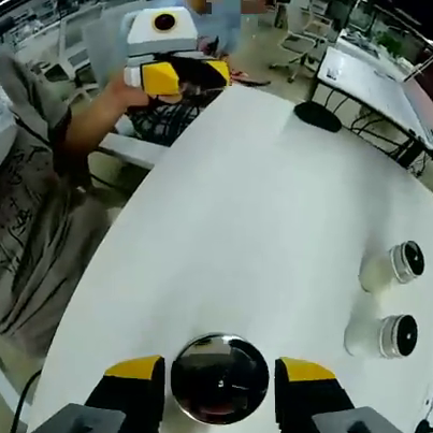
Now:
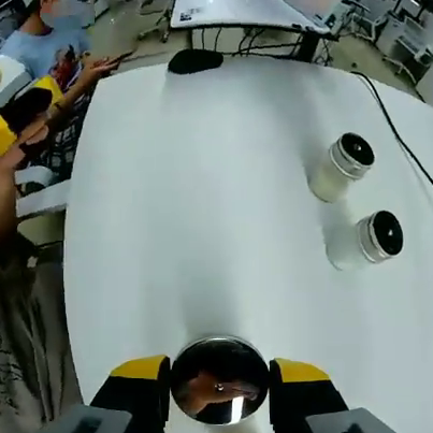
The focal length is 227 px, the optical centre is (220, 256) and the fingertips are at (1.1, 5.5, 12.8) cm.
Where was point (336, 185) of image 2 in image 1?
[382, 280]
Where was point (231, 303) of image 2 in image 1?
[242, 332]
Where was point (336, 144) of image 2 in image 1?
[400, 246]
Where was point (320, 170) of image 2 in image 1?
[375, 261]
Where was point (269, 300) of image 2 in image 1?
[279, 346]
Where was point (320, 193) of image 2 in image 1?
[364, 282]
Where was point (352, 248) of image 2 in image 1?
[370, 337]
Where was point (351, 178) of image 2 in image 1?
[397, 280]
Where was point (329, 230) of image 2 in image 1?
[355, 316]
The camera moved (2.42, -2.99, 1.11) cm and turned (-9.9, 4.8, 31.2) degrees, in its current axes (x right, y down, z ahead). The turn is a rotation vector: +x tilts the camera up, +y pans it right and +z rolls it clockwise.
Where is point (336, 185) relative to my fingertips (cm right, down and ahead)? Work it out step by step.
Same point in image 1: (382, 280)
Lens distortion: too large to triangulate
Depth by eye ~ 22.5 cm
Right of the camera ~ 13.2 cm
Down from the camera ~ -8.1 cm
Offset = (right, down, depth) - fingertips = (13.2, -8.1, 22.5) - (1.1, 5.5, 12.8) = (12.1, -13.6, 9.7) cm
Between the fingers? no
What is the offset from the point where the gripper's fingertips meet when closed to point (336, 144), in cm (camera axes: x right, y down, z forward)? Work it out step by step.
Same point in image 1: (400, 246)
Lens distortion: too large to triangulate
Depth by eye ~ 19.1 cm
Right of the camera ~ 11.9 cm
Down from the camera ~ -11.6 cm
Offset = (right, down, depth) - fingertips = (11.9, -11.6, 19.1) - (1.1, 5.5, 12.8) = (10.8, -17.1, 6.3) cm
Between the fingers? no
